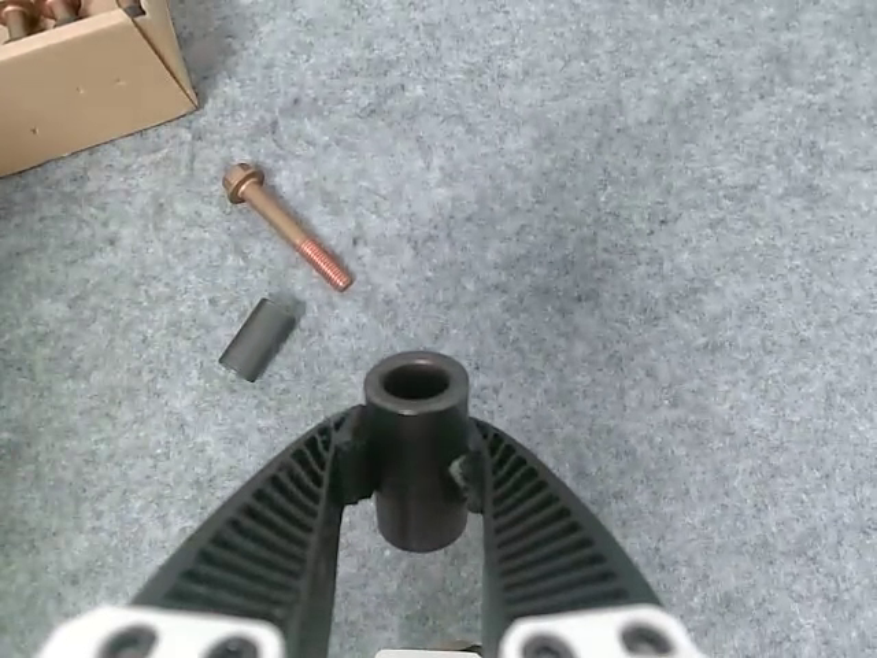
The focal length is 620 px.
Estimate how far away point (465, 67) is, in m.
0.31
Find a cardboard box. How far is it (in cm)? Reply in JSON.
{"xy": [92, 81], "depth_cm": 26.0}
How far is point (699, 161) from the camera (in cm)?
30.2
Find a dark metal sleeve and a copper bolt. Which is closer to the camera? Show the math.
Dark metal sleeve: pixel (415, 414), depth ≈ 11.6 cm
Copper bolt: pixel (241, 184), depth ≈ 28.2 cm
Comparison: 11.6 < 28.2
Closer to the camera: dark metal sleeve
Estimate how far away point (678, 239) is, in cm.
29.4
